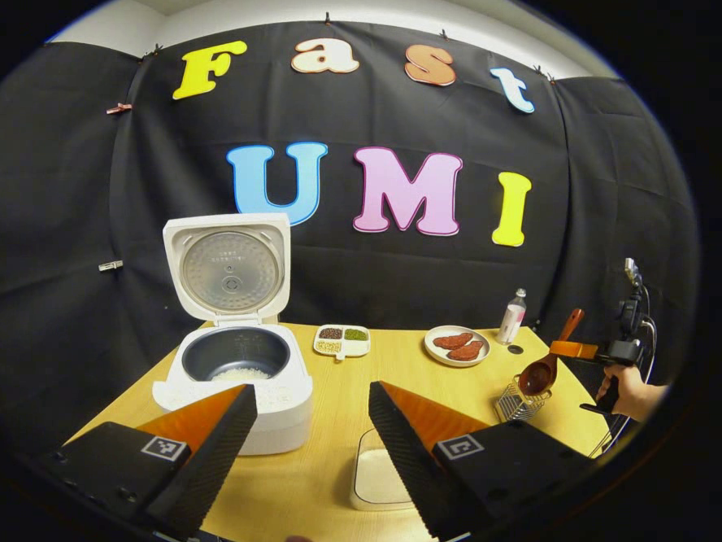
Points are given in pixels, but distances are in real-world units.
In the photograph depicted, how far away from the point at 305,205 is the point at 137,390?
2.446 feet

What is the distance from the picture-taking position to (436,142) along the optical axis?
0.728 m

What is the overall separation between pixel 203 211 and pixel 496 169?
102.8 cm

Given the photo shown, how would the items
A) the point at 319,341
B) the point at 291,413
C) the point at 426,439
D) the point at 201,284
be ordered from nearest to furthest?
the point at 426,439
the point at 291,413
the point at 201,284
the point at 319,341

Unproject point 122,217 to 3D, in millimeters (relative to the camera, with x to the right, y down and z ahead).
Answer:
(-847, -225, 625)

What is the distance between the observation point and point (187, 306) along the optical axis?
0.427 meters

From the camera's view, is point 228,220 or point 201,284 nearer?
point 228,220

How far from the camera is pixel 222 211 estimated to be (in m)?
0.746

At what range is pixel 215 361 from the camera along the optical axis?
44.6cm

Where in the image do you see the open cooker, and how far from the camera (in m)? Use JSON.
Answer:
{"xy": [235, 361], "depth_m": 0.484}

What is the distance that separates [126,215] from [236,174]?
1.542ft

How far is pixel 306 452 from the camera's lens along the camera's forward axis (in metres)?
0.328

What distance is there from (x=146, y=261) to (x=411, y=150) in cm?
102.8

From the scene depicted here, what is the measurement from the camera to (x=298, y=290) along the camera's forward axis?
0.843 m

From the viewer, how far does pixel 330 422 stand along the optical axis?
1.350ft

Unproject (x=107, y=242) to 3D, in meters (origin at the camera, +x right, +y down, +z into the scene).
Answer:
(-0.884, -0.115, 0.588)

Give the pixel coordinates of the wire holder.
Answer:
(515,407)

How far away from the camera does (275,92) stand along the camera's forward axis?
0.638 metres

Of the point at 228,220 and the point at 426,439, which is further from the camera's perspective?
the point at 228,220
